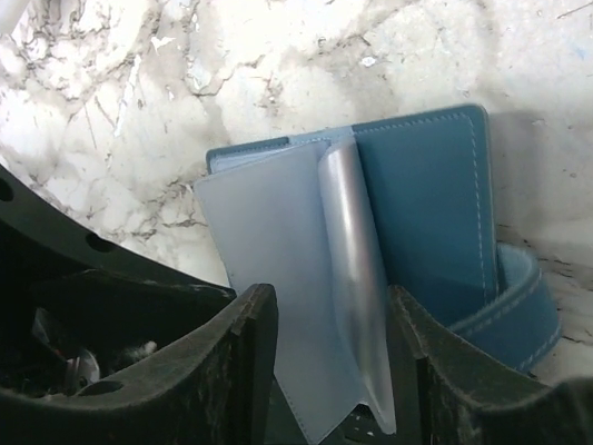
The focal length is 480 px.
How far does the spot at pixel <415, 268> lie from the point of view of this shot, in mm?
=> 165mm
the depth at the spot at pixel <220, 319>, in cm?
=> 11.3cm
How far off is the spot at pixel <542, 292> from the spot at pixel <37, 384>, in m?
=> 0.162m
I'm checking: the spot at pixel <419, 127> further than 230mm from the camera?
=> no
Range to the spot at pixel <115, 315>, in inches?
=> 6.7in
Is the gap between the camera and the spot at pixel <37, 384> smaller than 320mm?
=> yes
